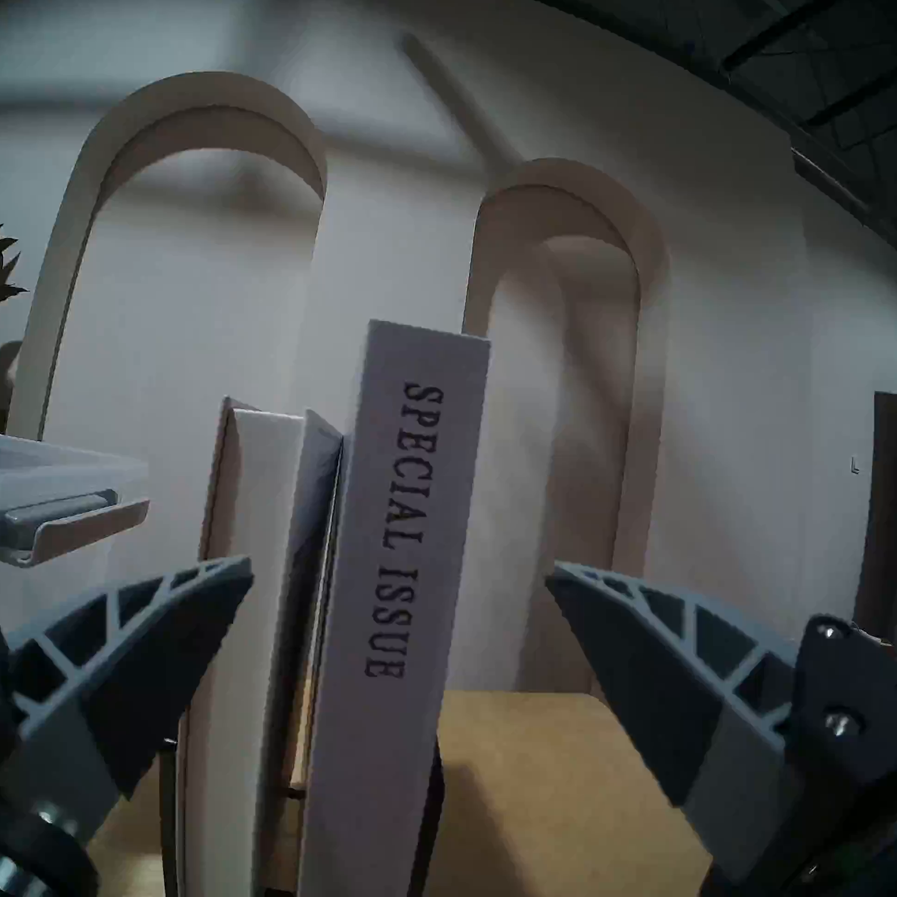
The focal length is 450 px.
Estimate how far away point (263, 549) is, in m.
0.152
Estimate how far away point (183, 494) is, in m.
1.412
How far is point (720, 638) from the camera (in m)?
0.071
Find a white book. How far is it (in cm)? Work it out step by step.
Pixel: (421, 396)
Edge pixels: (328, 607), (452, 624)
Size in the image = √((452 - 328)² + (624 - 607)²) = 125 px
Physical size ≈ 4.0 cm
Distance = focal length × physical size / size in the image = 450 × 4.0 / 125 = 14.4 cm
